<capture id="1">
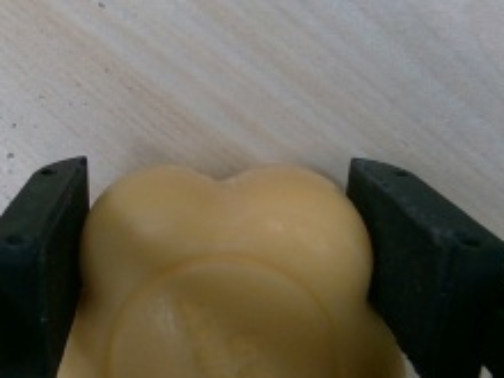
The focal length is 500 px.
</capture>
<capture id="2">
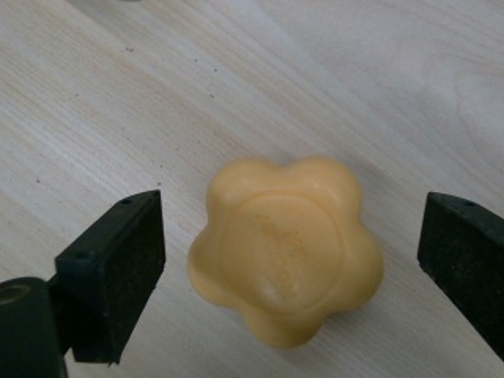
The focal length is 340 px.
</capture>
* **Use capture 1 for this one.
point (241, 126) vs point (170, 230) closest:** point (170, 230)
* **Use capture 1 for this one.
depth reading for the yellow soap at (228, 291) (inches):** 2.9
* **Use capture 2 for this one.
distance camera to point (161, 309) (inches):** 5.8
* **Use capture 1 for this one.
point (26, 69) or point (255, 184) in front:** point (255, 184)
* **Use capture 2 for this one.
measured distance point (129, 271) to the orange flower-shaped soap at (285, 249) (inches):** 1.8
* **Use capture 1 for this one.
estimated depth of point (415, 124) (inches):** 4.6
